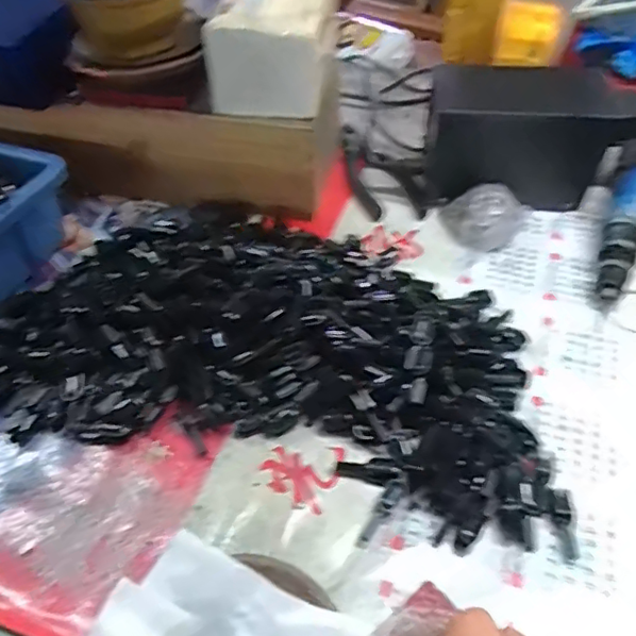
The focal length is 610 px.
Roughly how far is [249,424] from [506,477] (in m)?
0.174

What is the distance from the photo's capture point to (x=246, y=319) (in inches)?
17.20

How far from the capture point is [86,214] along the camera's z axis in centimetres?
60.7

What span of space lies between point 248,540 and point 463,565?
0.422 feet

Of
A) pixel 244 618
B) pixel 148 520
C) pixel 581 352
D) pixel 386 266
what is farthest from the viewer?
pixel 386 266

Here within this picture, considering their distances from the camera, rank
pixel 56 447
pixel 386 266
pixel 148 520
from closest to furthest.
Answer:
pixel 148 520
pixel 56 447
pixel 386 266

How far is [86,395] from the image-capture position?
0.438m

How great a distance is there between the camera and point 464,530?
1.196ft

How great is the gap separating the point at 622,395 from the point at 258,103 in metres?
0.372

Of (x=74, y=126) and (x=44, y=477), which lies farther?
(x=74, y=126)

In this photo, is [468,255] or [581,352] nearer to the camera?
[581,352]

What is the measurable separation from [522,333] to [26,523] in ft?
1.223

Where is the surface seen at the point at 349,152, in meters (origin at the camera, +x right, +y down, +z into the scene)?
(0.033, -0.174, 0.644)

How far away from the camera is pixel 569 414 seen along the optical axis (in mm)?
431

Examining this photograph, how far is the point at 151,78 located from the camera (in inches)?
20.66

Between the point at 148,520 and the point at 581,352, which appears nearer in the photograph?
the point at 148,520

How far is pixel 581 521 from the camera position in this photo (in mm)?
375

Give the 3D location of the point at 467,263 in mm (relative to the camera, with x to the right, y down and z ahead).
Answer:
(132, -48, 539)

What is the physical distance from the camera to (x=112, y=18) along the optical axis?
0.518m

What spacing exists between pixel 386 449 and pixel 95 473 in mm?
192

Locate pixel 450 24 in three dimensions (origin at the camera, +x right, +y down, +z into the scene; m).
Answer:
(0.190, -0.420, 0.875)

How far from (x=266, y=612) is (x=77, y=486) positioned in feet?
0.504

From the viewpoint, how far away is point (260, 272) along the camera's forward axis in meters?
0.469
